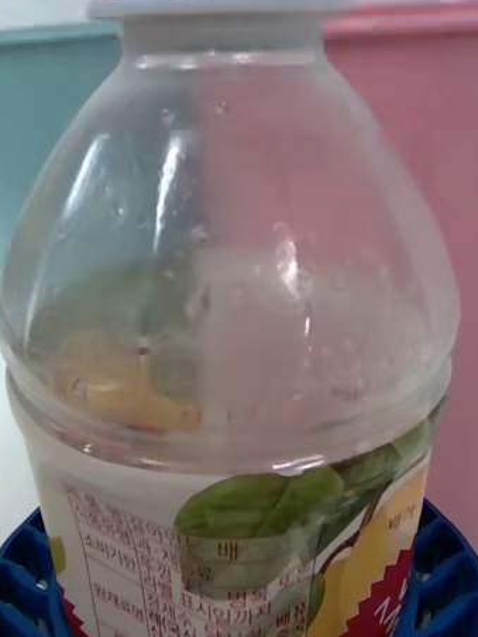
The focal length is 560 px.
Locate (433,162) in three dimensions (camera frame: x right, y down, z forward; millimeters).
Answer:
(51, -41, 146)

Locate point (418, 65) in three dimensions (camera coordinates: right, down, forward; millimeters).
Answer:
(43, -61, 133)

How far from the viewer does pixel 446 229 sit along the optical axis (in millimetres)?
156

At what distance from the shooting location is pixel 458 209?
0.503 feet

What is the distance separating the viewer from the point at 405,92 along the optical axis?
137 mm

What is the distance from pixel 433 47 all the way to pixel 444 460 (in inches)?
5.57

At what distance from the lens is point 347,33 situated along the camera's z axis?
13.3 cm

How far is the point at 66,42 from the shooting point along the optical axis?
0.705 ft

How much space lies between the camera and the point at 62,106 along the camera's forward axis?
0.23m

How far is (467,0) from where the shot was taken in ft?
0.83

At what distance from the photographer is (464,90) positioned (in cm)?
13.5

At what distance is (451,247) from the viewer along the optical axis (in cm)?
16.0

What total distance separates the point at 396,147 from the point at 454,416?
0.10 meters

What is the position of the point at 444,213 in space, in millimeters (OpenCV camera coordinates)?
(57, -29, 154)

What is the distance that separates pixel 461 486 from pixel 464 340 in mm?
70
